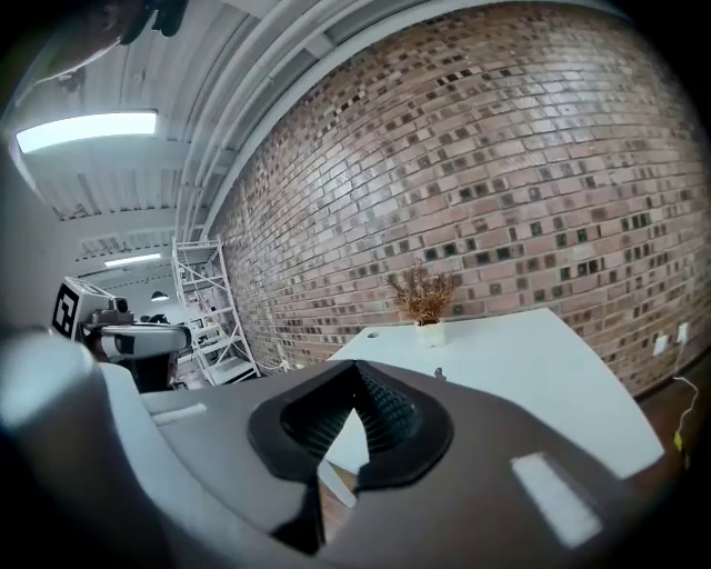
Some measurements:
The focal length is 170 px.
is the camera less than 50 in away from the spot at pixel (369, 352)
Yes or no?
Yes.

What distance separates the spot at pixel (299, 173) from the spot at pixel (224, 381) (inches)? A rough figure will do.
~92 in.

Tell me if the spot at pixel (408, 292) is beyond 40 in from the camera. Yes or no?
No.

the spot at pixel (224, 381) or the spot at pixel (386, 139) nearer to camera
The spot at pixel (386, 139).

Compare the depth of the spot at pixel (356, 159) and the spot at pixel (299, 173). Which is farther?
The spot at pixel (299, 173).

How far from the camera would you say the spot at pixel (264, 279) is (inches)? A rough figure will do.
~52 in.

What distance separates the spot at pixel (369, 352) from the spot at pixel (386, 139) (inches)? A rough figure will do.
~35 in.

